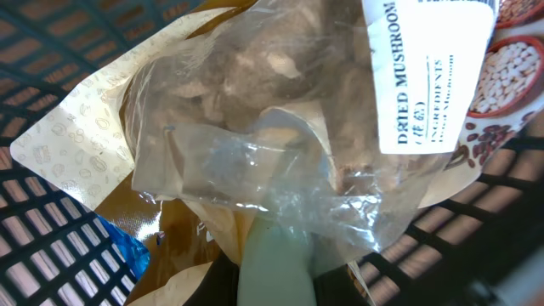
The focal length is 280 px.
farthest of the point at (137, 265) and the point at (34, 191) ... point at (137, 265)
Distance (the point at (122, 240), the point at (57, 26)) (mm) ... 220
camera-nearest of the point at (122, 240) and the point at (87, 63) ... point at (87, 63)
range to the point at (415, 271) (mm) ... 183
Euclidean distance the point at (415, 271) to the point at (22, 42) (mm) ... 299
the point at (57, 26) camera depth (mm) ... 181
est. distance the point at (137, 265) to the point at (34, 191) (mm) ... 125
lens-to-point at (22, 42) distance (mm) ... 177
